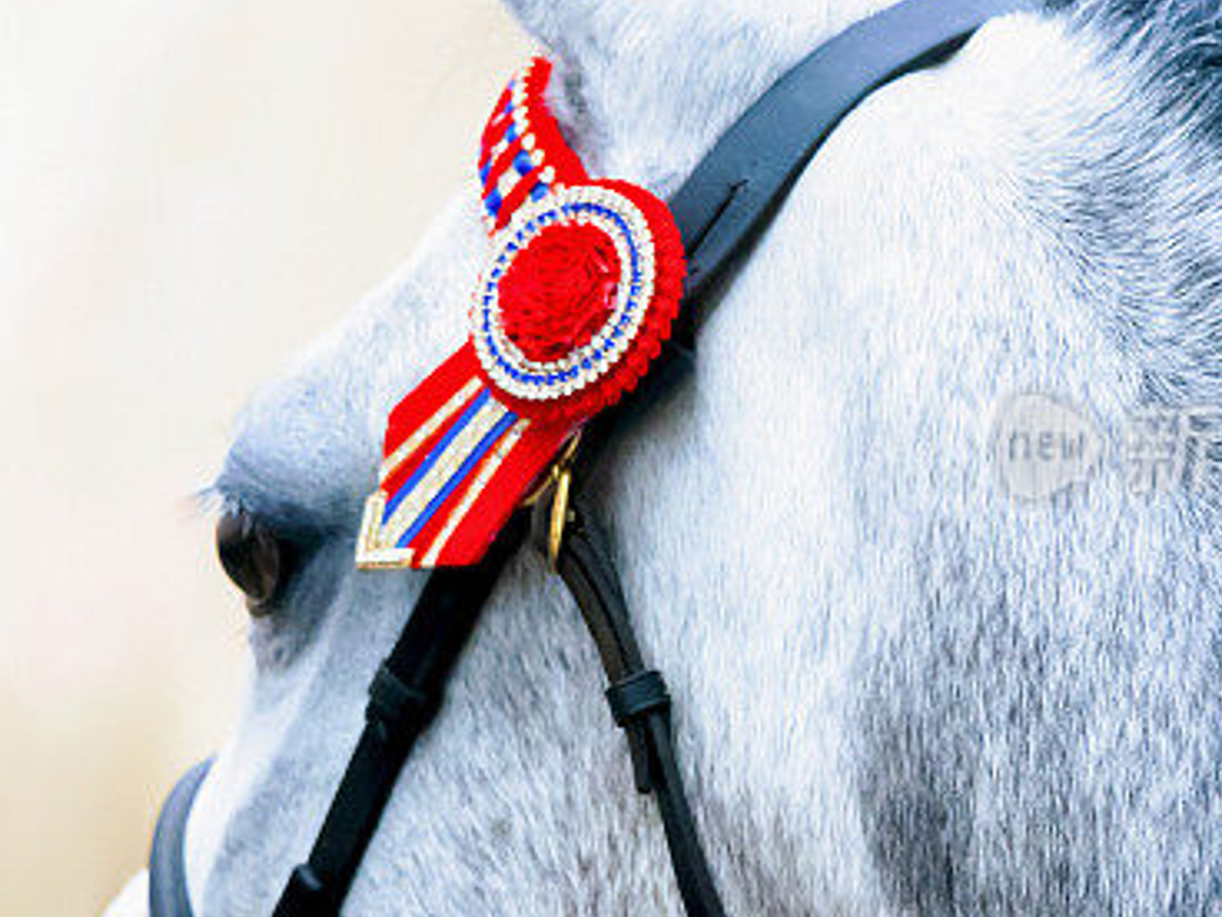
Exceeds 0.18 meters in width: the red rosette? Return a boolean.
False
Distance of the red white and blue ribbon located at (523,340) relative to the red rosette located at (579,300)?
0.023 meters
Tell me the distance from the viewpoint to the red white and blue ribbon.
0.919 meters
